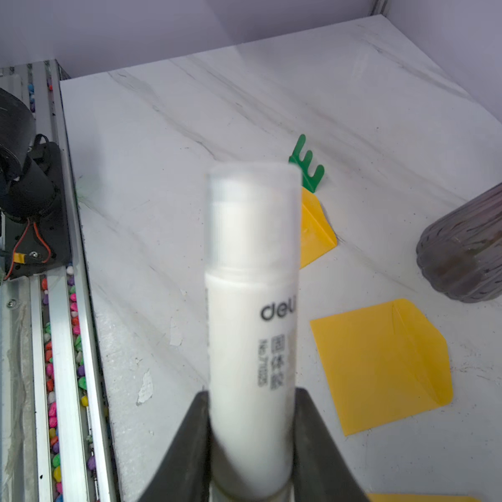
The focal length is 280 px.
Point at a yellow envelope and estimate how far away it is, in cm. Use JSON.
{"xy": [383, 352], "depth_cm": 31.9}
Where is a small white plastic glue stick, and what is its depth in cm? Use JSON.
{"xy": [255, 192], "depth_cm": 6.4}
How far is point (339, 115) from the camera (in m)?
0.495
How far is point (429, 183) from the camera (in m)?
0.435
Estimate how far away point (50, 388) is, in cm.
29.4
